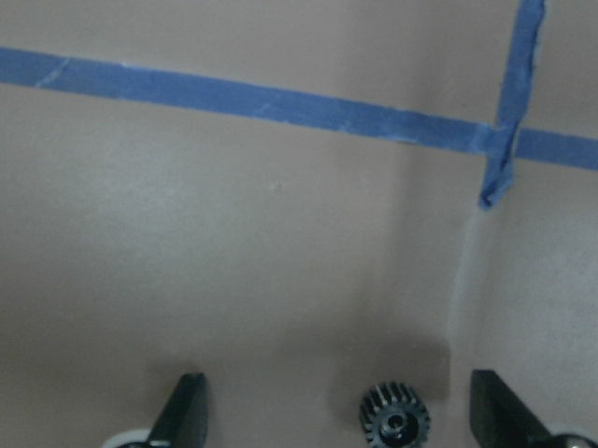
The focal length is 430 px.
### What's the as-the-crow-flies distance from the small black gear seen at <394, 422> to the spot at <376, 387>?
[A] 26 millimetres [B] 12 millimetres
B

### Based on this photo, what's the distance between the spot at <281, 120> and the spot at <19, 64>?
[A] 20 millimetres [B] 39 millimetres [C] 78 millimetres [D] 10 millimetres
C

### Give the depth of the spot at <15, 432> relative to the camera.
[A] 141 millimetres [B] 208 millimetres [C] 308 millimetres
A

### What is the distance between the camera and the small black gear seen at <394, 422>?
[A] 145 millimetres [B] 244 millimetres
A

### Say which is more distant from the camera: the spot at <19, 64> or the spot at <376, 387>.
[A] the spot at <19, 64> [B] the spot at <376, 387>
B

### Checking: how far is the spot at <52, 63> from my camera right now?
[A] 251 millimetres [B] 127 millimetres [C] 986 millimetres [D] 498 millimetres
B

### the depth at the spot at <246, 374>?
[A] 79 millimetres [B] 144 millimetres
B

